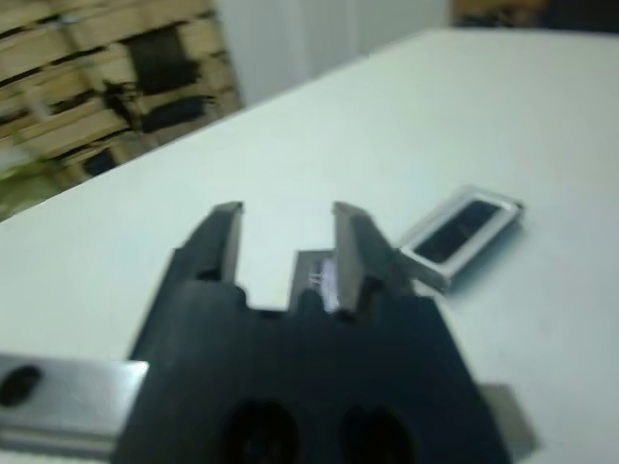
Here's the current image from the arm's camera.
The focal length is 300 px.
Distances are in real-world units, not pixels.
Straight-line distance, pixel <162, 185> to pixel <135, 184>?
Answer: Around 6.5 cm
Straight-line distance, pixel <584, 449> to pixel <25, 35>?
Answer: Around 343.0 cm
Straight-line distance, pixel <467, 264> to pixel <31, 172>?
Answer: Around 294.7 cm
how far away is pixel <480, 202> from the camera in this shot
Answer: Around 27.6 cm
From this vantage point, how far off is pixel <135, 184>?
Answer: Around 50.6 cm
